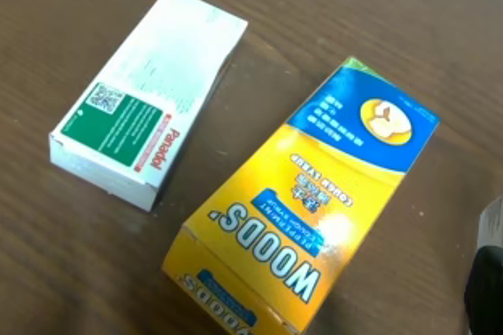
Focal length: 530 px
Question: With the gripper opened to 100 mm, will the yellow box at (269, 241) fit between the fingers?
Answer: Yes.

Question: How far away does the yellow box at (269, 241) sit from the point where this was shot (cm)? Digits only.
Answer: 19.8

